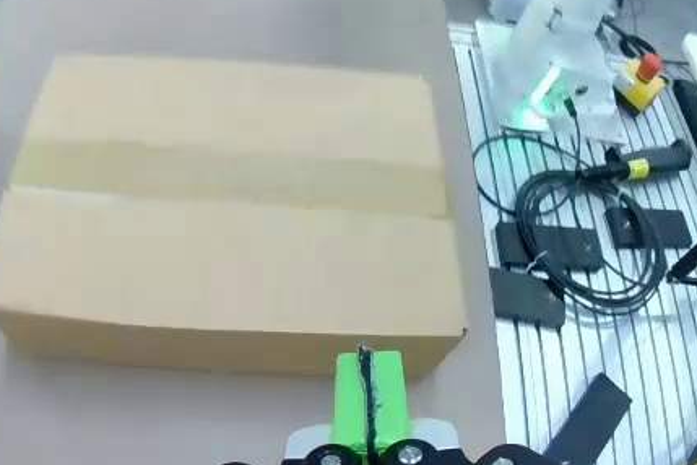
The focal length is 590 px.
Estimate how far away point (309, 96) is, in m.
0.50
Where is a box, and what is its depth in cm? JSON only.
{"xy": [205, 213], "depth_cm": 43.0}
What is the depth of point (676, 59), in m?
2.27
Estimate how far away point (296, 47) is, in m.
0.68
